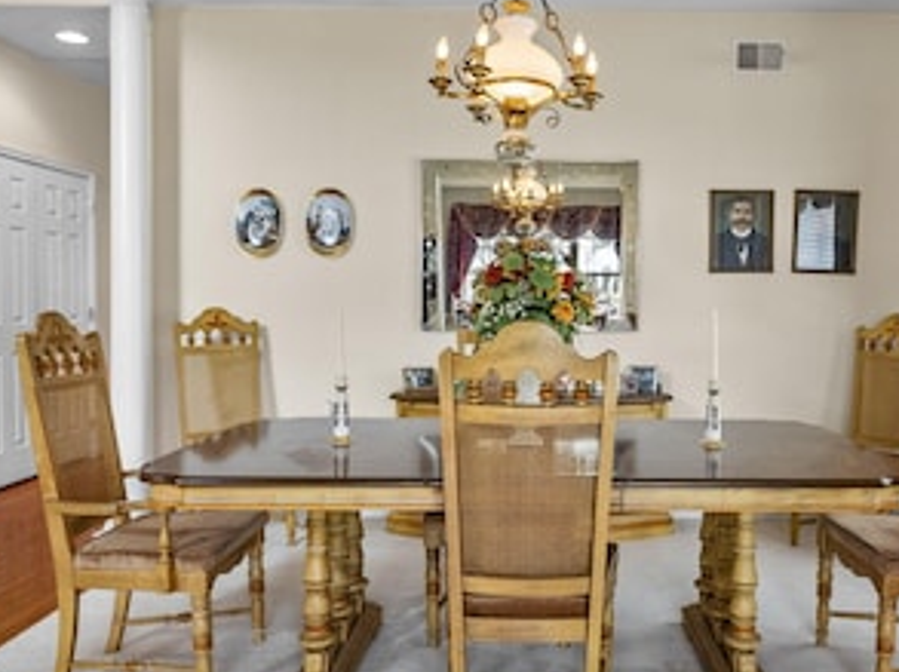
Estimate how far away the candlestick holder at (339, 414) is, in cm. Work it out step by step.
Edge pixels: (341, 374), (341, 447)
Real span ~ 24.0 cm
Span in pixels = 447 - 374 = 73 px
Focal length ~ 820 px
Distance = focal length * real span / span in pixels = 820 * 24.0 / 73 = 269.6 cm
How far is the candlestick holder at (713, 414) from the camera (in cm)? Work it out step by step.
Edge pixels: (712, 380), (712, 450)
Real span ~ 23.1 cm
Span in pixels = 450 - 380 = 70 px
Distance = focal length * real span / span in pixels = 820 * 23.1 / 70 = 270.6 cm
